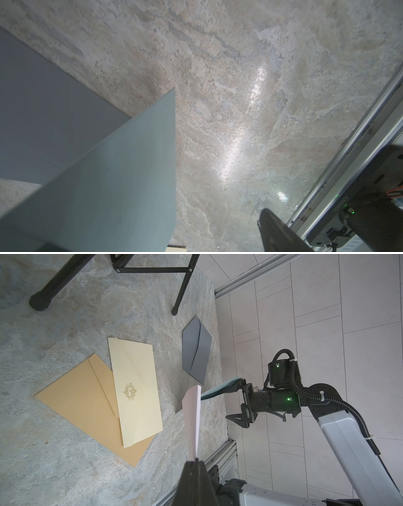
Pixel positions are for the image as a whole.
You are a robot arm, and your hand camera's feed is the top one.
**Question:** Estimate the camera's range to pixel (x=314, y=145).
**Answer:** 183 mm

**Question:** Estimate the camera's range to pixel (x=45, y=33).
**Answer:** 121 mm

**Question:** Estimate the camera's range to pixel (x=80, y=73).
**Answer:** 135 mm

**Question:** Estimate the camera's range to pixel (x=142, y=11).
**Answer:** 118 mm

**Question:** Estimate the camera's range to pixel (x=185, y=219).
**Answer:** 235 mm

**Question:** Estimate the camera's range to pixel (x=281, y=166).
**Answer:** 195 mm

